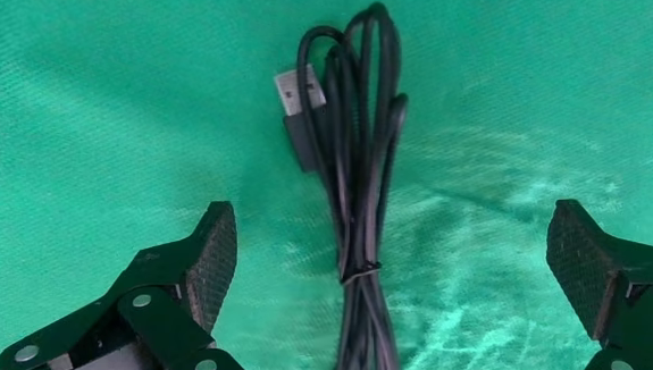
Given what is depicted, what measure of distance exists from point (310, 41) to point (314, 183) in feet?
0.142

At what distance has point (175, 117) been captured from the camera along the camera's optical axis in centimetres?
15.1

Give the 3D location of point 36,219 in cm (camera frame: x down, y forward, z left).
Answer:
(1.1, 15.8, 8.9)

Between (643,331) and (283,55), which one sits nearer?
(643,331)

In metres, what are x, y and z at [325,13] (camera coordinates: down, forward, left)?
(-0.050, 0.144, 0.000)

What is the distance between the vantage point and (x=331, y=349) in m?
0.174

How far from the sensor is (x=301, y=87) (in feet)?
0.480

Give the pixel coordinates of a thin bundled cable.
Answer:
(361, 209)

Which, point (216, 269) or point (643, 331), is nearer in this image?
point (643, 331)

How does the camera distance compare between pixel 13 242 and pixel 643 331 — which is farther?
pixel 13 242

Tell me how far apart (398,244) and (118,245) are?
90 millimetres

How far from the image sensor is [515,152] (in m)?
0.157

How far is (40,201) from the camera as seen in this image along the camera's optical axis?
157mm

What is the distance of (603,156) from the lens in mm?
158

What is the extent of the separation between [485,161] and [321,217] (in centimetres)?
5.6

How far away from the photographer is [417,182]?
0.520ft

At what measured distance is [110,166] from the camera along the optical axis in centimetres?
15.4

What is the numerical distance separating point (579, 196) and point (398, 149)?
0.065m
